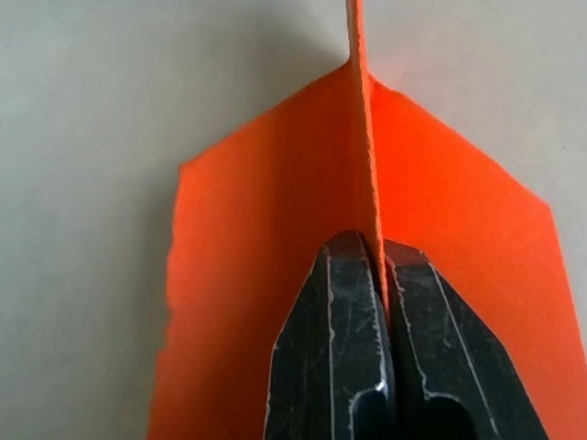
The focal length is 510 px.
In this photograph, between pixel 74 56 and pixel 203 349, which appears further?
pixel 74 56

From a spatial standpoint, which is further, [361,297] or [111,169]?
[111,169]

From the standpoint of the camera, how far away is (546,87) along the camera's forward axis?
132 millimetres

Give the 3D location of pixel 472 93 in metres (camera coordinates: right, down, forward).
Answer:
(0.049, -0.034, 0.132)

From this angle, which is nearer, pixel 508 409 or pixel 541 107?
pixel 508 409

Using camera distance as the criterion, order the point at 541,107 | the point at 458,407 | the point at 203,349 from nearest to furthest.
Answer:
1. the point at 458,407
2. the point at 203,349
3. the point at 541,107

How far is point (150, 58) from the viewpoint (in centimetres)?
14.9

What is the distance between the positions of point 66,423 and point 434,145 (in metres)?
0.101

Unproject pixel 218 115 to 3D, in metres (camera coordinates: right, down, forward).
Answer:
(-0.020, -0.028, 0.137)

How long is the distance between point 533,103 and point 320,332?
9.9 cm

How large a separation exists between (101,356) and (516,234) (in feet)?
0.307

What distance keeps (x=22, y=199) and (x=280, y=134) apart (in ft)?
0.224

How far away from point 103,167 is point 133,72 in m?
0.032

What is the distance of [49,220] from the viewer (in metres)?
0.129

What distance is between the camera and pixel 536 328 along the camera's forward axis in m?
0.101

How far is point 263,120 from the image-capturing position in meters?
0.124

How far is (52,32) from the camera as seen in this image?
157 millimetres

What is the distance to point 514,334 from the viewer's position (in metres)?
0.100

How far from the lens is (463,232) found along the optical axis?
0.108m

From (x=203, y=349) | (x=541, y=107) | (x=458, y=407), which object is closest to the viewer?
(x=458, y=407)

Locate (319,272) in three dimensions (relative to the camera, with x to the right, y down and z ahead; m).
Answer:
(0.004, 0.008, 0.078)

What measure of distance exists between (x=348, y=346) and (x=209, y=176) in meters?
0.065

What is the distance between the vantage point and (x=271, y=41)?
0.477ft
